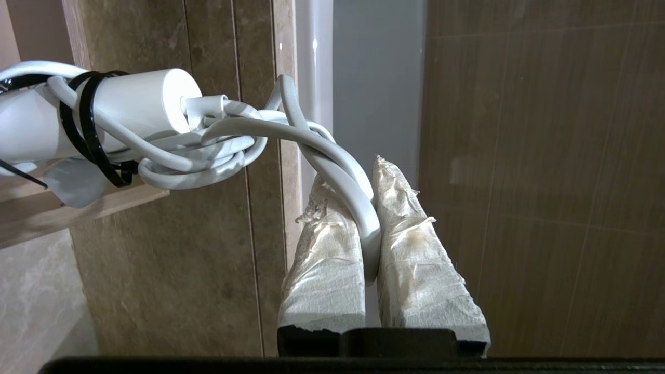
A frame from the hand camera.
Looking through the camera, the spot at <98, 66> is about 0.577 m away.
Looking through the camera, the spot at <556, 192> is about 1.076 m away.
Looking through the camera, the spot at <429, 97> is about 1.181 m away.
